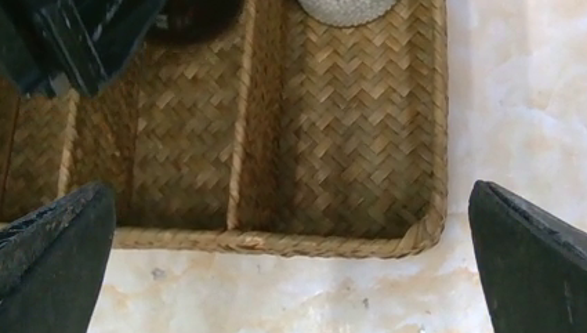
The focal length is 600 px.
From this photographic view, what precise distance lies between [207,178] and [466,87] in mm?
145

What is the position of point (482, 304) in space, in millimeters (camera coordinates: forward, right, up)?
(285, 89, -65)

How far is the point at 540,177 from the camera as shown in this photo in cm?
28.7

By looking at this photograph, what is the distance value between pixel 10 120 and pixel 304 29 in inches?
7.34

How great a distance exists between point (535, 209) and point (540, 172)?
181 mm

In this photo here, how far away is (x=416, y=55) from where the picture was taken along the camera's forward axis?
308 mm

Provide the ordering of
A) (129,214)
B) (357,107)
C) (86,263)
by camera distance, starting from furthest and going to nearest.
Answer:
(129,214), (357,107), (86,263)

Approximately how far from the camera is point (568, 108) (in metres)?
0.288

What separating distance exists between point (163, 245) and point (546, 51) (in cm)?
21.1

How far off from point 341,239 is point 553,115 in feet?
0.425

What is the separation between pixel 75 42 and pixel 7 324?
130 mm

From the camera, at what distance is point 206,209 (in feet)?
1.072

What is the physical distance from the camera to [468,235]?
0.291 metres

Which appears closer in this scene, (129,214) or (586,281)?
(586,281)

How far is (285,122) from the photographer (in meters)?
0.322

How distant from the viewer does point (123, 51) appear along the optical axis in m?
0.236

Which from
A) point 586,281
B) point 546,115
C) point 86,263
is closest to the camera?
point 586,281

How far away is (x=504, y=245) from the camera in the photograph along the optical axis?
4.93 inches

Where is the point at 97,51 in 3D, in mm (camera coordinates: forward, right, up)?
(223, -74, 43)

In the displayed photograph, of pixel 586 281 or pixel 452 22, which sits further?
pixel 452 22

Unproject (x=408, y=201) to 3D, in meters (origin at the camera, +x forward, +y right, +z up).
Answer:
(0.301, 0.057, -0.017)

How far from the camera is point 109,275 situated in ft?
1.097

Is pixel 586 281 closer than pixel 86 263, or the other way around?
pixel 586 281
